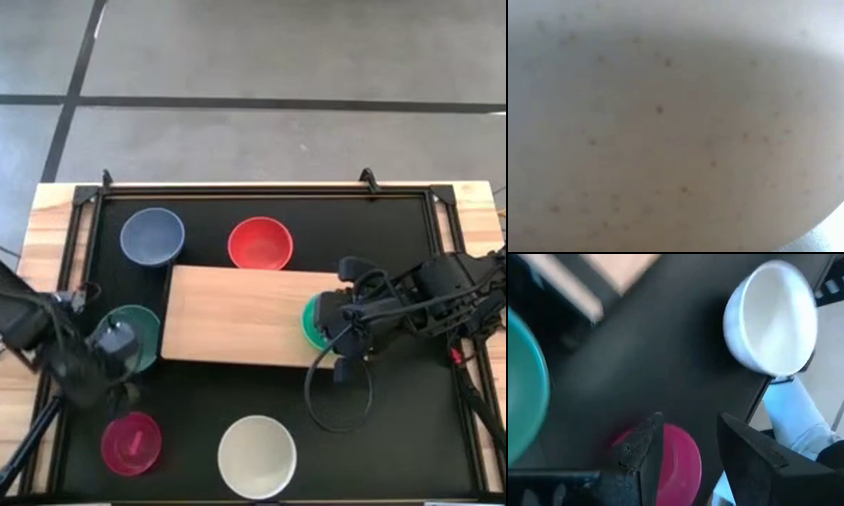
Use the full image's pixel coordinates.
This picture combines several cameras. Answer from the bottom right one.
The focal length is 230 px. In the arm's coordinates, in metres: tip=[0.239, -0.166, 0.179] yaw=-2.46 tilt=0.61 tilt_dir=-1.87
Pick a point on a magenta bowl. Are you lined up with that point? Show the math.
Magenta bowl: at (681, 462)
Going straight down, the gripper lands at: (606, 396)
Gap right in the picture ≈ 0.092 m
Gap up in the picture ≈ -0.089 m
Picture right, in the arm's axes = (cos(yaw), sin(yaw)) = (cos(-2.46), sin(-2.46)) = (-0.777, -0.630)
Picture up, in the arm's axes = (-sin(yaw), cos(yaw)) = (0.630, -0.777)
Move = gap right × picture right + gap up × picture up = 0.092 × (-0.777, -0.630) + (-0.089) × (0.630, -0.777) = (-0.128, 0.011) m
Target = tip + move = (0.239, -0.166) + (-0.128, 0.011) = (0.111, -0.155) m
Distance to move = √((-0.128)² + 0.011²) = 0.128 m
Lined up (within 0.02 m)? 0.128 ≥ 0.02, so no
